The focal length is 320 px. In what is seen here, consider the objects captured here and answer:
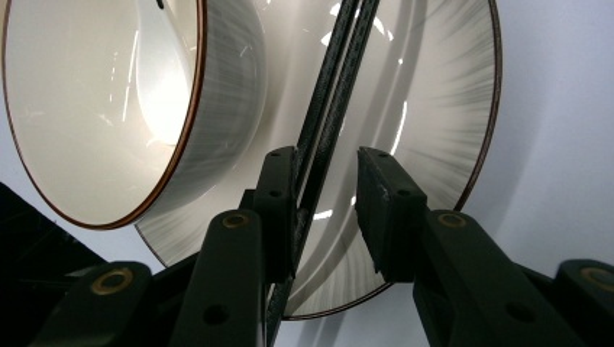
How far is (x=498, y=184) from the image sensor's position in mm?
117

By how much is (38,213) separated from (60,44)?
1.271 m

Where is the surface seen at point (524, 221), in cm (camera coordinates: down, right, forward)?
(1.8, 8.0, 11.4)

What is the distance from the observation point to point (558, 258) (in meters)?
0.111

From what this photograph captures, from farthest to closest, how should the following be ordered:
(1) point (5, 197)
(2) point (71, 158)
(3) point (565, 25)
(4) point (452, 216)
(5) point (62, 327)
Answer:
(1) point (5, 197)
(2) point (71, 158)
(3) point (565, 25)
(4) point (452, 216)
(5) point (62, 327)

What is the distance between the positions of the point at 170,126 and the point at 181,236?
57mm

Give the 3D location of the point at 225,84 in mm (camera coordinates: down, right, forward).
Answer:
(-26, -23, 90)

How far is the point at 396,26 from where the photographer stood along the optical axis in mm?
119

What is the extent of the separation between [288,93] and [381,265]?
0.302 ft

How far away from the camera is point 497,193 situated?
0.385 feet

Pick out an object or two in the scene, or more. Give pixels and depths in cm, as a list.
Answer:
- bowl (93,109): 14.6 cm
- plate (435,109): 11.4 cm

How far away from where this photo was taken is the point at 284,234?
81 millimetres

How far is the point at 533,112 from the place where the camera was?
11.0 centimetres

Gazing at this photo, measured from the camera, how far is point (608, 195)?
10.3 cm

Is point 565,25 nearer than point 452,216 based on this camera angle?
No

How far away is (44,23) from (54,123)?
4.2cm

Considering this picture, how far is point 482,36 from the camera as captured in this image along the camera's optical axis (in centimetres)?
9.3

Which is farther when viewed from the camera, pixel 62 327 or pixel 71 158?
pixel 71 158
